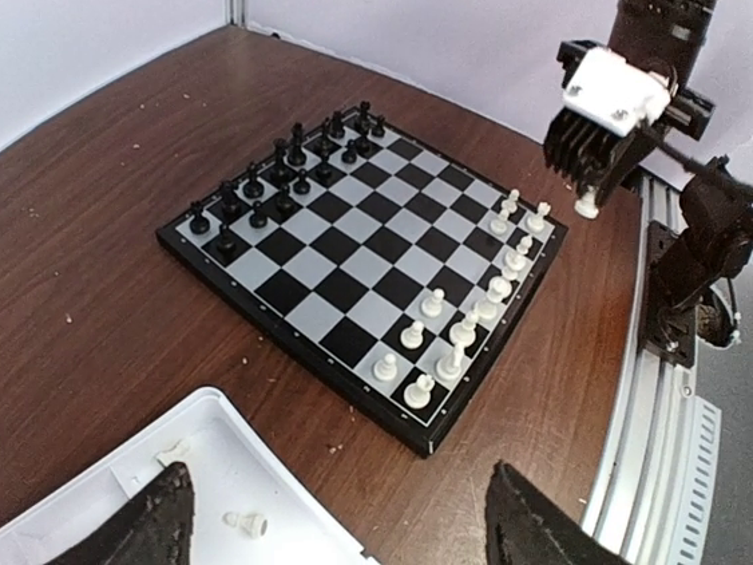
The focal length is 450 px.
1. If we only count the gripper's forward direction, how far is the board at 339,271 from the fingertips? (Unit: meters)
roughly 0.257 meters
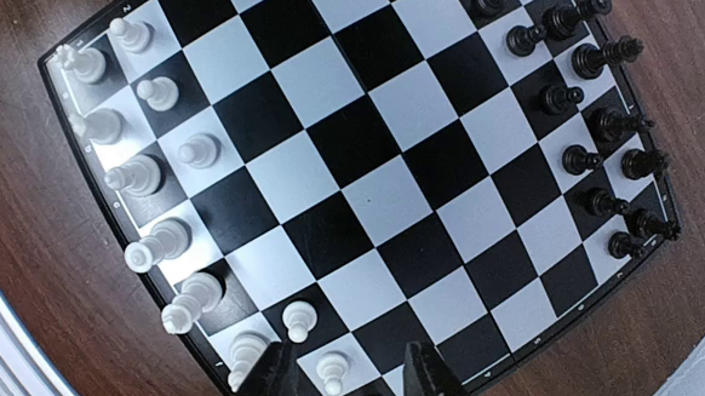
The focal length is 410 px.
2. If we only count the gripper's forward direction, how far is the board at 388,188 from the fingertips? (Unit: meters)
roughly 0.100 meters
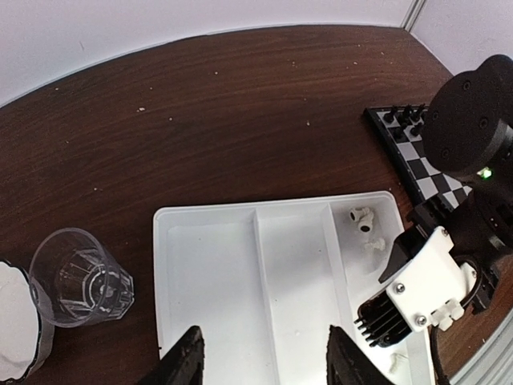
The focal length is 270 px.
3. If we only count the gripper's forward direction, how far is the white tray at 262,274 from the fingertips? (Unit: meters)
roughly 0.157 meters
